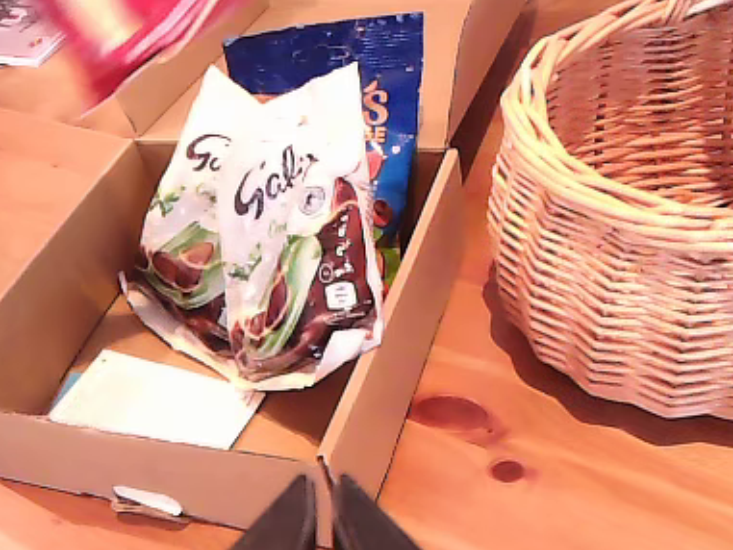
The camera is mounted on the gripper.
Q: What is the distance between the surface at 424,331 and the surface at 116,81, measured point to point? Answer in cm. Digits only.
A: 19.1
Q: please estimate depth for the surface at 528,227
Answer in cm. Digits only.
A: 36.8
Q: Camera-to-surface at 424,331 range? Answer in cm. Digits only.
A: 42.4
Q: Depth estimate for the surface at 204,414, please. Answer in cm. Digits only.
A: 43.0
